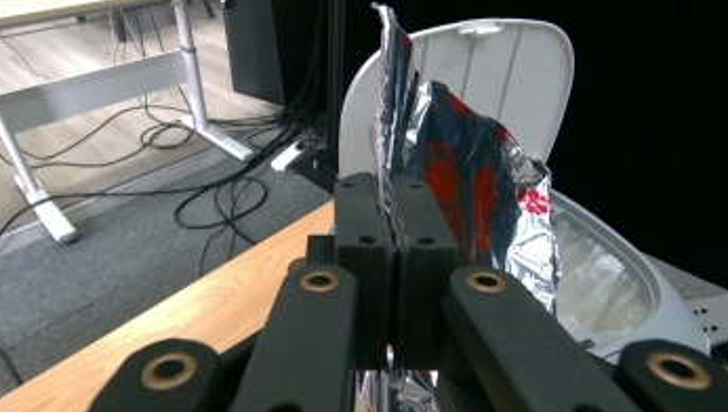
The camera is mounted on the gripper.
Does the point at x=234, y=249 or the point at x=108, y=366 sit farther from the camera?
the point at x=234, y=249
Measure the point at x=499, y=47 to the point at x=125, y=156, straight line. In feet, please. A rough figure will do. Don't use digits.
seven feet
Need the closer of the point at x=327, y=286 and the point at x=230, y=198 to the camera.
the point at x=327, y=286
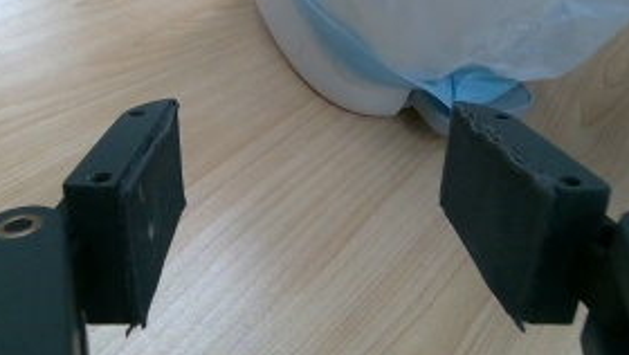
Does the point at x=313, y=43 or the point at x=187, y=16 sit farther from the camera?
the point at x=187, y=16
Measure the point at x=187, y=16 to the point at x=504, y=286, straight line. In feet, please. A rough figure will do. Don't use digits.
one foot
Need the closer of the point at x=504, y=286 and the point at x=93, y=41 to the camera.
the point at x=504, y=286
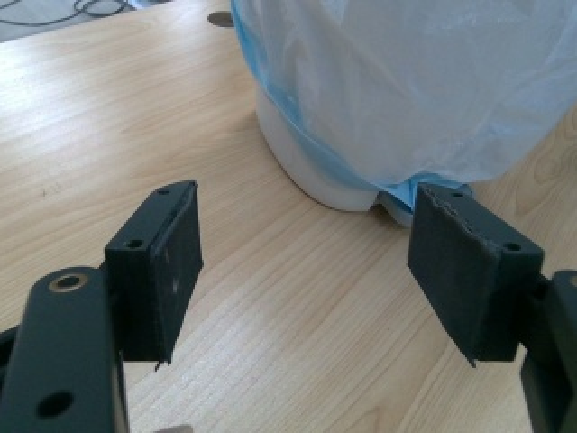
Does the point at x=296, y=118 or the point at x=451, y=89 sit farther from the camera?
the point at x=296, y=118
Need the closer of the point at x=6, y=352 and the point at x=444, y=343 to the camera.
the point at x=6, y=352
